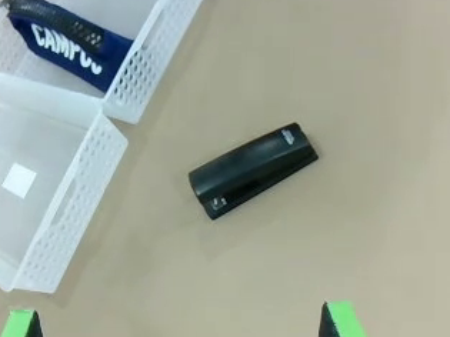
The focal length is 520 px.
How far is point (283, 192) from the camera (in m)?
0.477
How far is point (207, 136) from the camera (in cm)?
54.0
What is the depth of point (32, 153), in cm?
65.3
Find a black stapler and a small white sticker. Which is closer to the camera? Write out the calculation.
Black stapler: at (232, 179), depth ≈ 45.8 cm
Small white sticker: at (19, 182), depth ≈ 64.6 cm
Comparison: 45.8 < 64.6
Answer: black stapler
